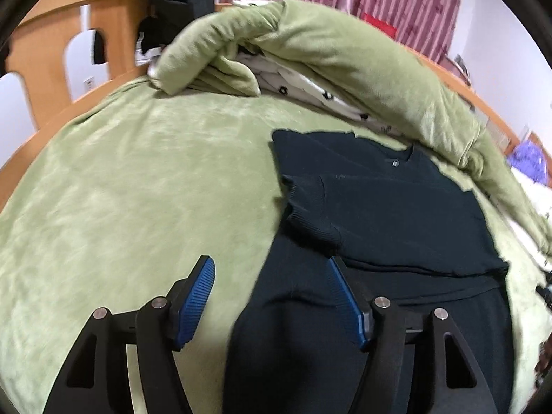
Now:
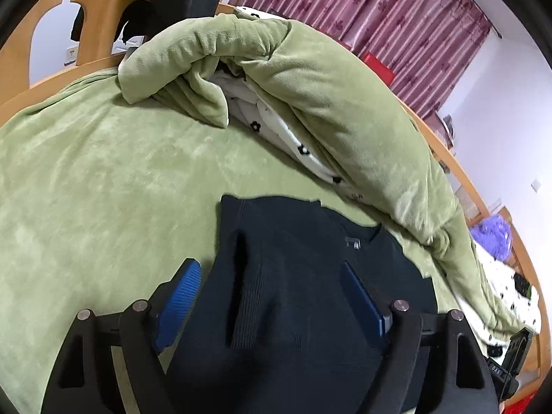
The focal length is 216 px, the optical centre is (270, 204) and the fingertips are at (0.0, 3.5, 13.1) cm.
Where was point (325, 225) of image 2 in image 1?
[362, 148]
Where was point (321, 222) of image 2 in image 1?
[358, 146]
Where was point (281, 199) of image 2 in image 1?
[321, 134]
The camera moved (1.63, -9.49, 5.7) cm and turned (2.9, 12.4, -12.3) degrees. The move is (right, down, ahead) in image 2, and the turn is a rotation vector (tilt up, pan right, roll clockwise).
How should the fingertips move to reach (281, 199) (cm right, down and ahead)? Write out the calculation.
Same point in image 1: (321, 134)
Lens distortion: too large to triangulate
Estimated depth ~ 35.3 cm
Right of the camera = (x - centre x) * depth / focal length = (281 - 270) * 35.3 / 216 = 1.8 cm
Down from the camera = (y - centre y) * depth / focal length = (199 - 204) * 35.3 / 216 = -0.8 cm
Offset = (right, down, depth) - fingertips = (1.8, -0.8, 35.3) - (0.0, 3.5, 13.1) = (1.8, -4.3, 22.2) cm
Between the fingers? no
